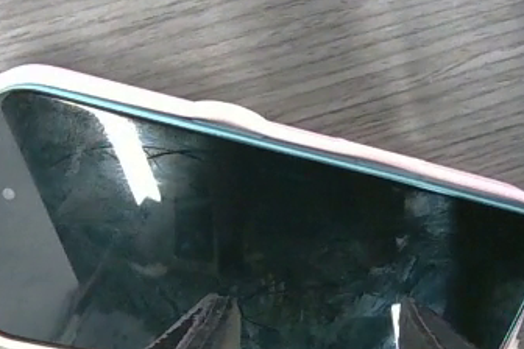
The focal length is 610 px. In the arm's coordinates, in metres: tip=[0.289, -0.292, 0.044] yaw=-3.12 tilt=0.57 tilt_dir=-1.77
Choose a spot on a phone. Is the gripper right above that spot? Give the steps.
Phone: pixel (122, 203)
Where the gripper would land: (307, 283)
Gap right in the image: about -0.046 m
Gap up in the image: about 0.025 m
Image right, in the arm's axes = (cos(yaw), sin(yaw)) = (cos(-3.12), sin(-3.12)) = (-1.000, -0.022)
Image up, in the arm's axes = (-sin(yaw), cos(yaw)) = (0.022, -1.000)
Move = gap right * image right + gap up * image up = -0.046 * (-1.000, -0.022) + 0.025 * (0.022, -1.000) = (0.047, -0.024) m
Target = tip + move = (0.289, -0.292) + (0.047, -0.024) = (0.336, -0.316) m
Length of the move = sqrt(0.047^2 + (-0.024)^2) = 0.053 m
Lined up (within 0.02 m)? 0.053 >= 0.02, so no
